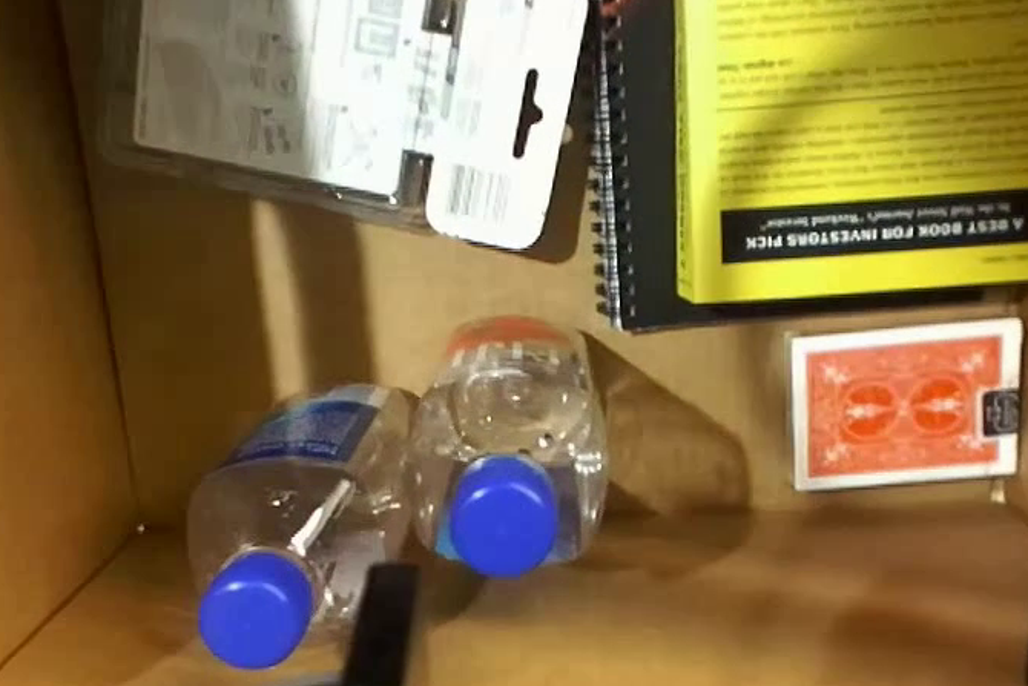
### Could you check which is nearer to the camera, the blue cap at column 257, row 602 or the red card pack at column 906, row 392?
The blue cap

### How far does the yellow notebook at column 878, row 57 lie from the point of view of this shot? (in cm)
40.1 cm

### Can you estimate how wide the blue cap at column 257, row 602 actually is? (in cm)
3.0 cm

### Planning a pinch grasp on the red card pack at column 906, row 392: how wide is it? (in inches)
2.6 in

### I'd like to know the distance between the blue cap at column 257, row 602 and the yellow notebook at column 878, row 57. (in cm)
28.7 cm

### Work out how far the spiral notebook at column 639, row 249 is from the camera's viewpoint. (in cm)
45.1 cm

